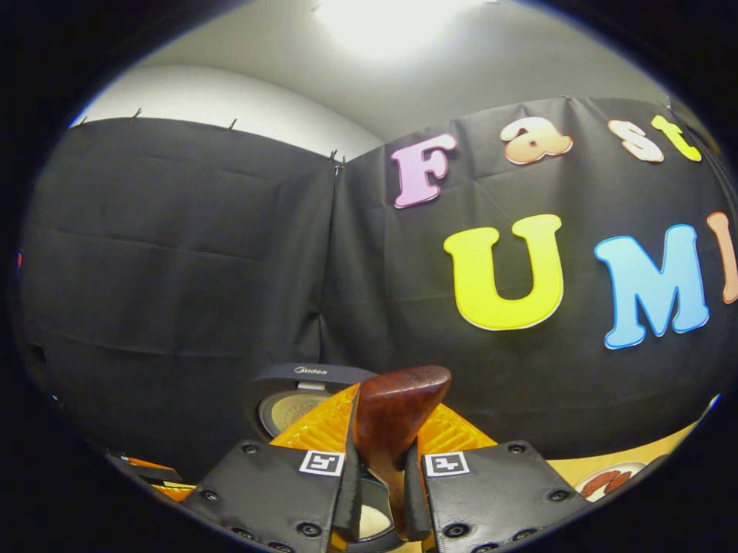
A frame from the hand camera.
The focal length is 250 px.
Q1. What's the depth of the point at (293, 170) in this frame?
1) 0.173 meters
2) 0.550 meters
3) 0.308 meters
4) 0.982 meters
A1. 4

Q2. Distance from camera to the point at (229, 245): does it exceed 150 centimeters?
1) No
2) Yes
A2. 1

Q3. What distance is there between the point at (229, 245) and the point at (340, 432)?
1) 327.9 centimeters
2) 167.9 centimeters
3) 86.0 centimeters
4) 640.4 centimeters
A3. 3

